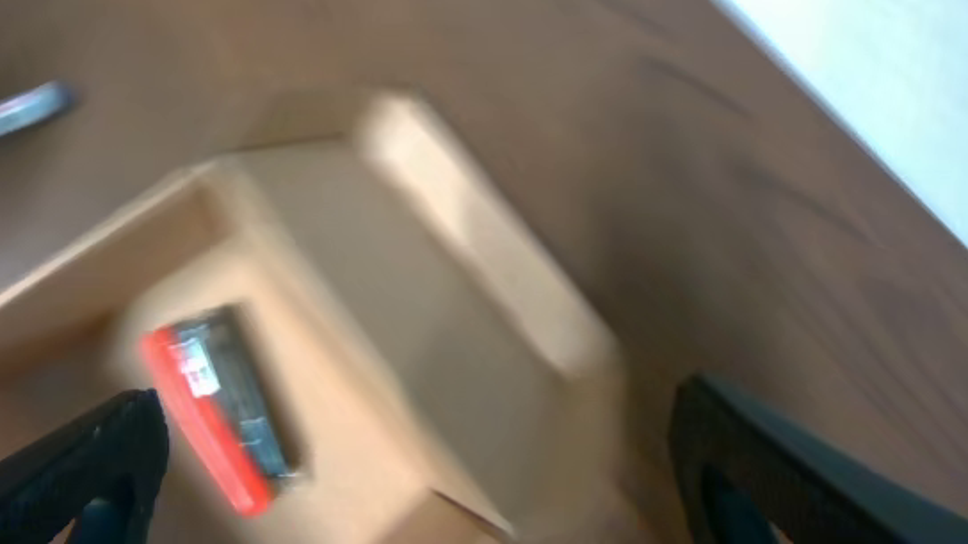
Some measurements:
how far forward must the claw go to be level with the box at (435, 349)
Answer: 14.7 cm
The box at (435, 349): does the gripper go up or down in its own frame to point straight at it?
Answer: down
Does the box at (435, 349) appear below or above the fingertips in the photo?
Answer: above
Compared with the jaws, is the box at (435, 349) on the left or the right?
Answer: right
